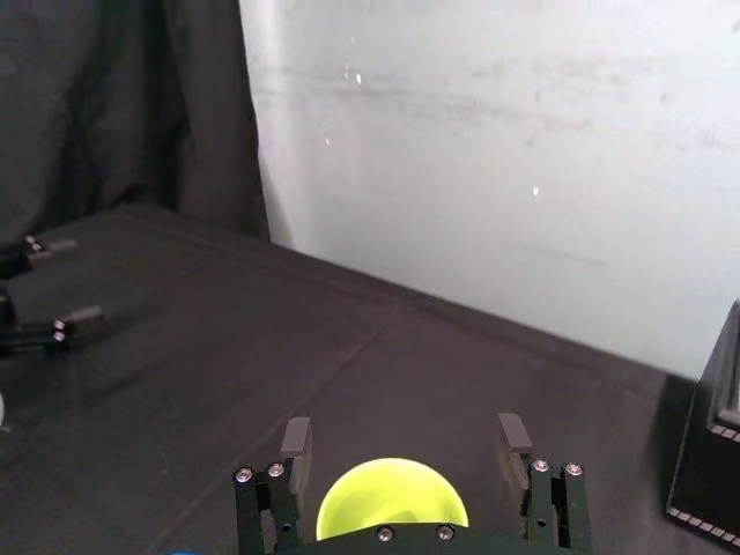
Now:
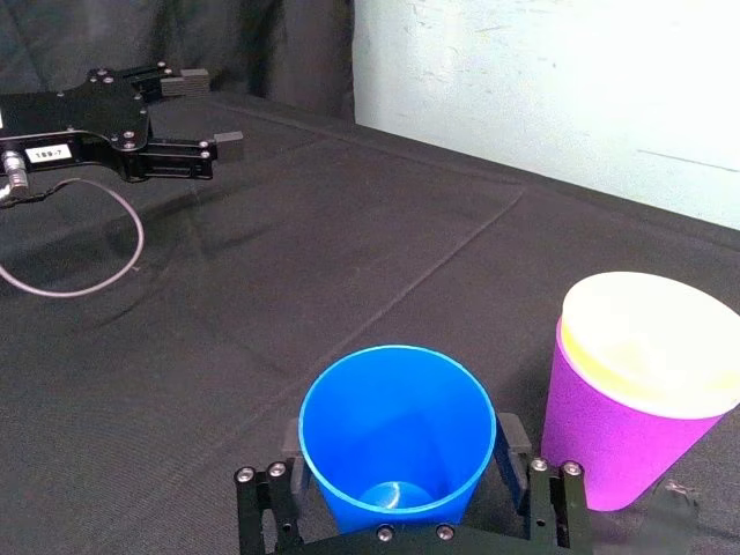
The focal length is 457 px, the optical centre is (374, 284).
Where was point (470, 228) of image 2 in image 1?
[339, 357]
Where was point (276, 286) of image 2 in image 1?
[147, 438]
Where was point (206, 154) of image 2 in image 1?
[60, 336]
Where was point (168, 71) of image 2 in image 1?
[36, 246]
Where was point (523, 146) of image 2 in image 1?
[423, 240]
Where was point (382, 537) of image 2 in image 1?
on the gripper
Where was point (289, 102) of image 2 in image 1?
[202, 209]
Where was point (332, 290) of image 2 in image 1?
[199, 440]
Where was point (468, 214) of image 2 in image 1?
[341, 341]
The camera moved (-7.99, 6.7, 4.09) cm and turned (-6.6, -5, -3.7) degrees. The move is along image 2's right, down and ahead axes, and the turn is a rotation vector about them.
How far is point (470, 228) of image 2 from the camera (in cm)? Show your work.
In image 1: (339, 357)
Lens distortion: small
Without the rotation = (339, 357) rotated by (6.6, 5, 3.7) degrees = (376, 303)
Disparity in x = 376 − 470 = -94 px
Pixels from centre = 376 − 374 = 2 px
Depth = (focal length × move right − pixels from centre × move ahead) / disparity = (457 × (-7.99) − 2 × 4.09) / (-94) = (-3651.43 − 8.18) / (-94) = -3659.61 / (-94) = 38.9 cm
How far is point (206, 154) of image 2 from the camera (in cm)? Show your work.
In image 1: (60, 336)
Lens distortion: small
Without the rotation = (60, 336) rotated by (6.6, 5, 3.7) degrees = (116, 264)
Disparity in y = 264 − 154 = 110 px
Pixels from centre = 264 − 284 = -20 px
Depth = (focal length × move down − pixels from centre × move ahead) / disparity = (457 × 6.7 − (-20) × 4.09) / 110 = (3061.9 − (-81.8)) / 110 = 3143.7 / 110 = 28.6 cm
